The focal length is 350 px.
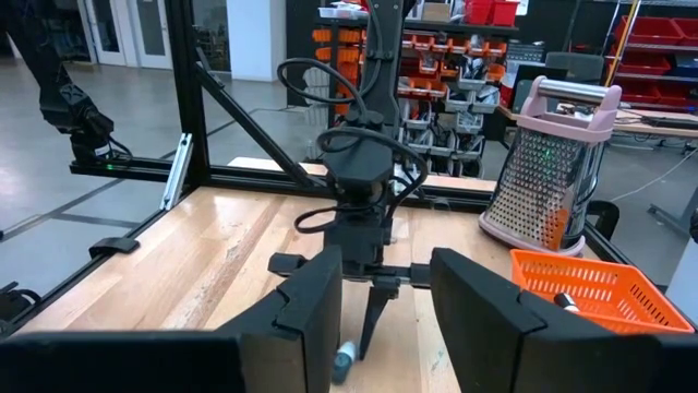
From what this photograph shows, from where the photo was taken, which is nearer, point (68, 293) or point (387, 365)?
point (387, 365)

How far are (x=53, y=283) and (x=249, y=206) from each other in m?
1.70

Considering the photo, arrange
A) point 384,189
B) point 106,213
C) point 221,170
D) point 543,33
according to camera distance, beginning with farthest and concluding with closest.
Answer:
point 543,33
point 106,213
point 221,170
point 384,189

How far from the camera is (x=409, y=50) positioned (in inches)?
83.20

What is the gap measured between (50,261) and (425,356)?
225.7 cm

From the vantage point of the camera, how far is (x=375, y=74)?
1.287 ft

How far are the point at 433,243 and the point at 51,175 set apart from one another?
3.49 m

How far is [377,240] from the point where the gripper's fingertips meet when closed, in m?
0.22

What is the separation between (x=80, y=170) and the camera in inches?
29.43

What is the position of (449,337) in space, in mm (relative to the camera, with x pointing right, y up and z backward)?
(25, -35, -89)

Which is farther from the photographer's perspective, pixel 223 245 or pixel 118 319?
pixel 223 245

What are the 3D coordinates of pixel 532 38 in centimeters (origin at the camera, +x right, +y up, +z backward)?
(193.3, 169.8, -372.2)

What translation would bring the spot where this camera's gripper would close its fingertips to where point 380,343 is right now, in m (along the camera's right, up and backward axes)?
(0.022, -0.140, -0.278)

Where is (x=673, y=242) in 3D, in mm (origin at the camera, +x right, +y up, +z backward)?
(2092, -285, -2269)

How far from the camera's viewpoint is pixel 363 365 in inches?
14.17

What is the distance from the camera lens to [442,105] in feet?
7.32

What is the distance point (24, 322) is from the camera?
382 mm

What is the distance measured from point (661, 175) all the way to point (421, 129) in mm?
2855

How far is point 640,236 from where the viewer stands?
2324 mm

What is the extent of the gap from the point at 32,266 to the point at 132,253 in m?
1.90

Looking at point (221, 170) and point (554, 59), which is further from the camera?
point (554, 59)

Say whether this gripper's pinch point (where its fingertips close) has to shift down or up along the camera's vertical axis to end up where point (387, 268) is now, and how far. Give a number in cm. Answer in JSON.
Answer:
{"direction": "down", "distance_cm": 5.4}

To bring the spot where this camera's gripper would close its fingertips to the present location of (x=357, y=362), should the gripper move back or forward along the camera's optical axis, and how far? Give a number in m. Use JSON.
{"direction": "forward", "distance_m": 0.253}

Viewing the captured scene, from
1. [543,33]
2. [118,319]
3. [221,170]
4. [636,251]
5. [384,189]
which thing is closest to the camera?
[384,189]

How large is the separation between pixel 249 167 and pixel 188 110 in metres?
0.17

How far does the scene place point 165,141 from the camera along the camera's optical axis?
3095 mm

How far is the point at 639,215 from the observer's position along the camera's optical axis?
8.575 ft
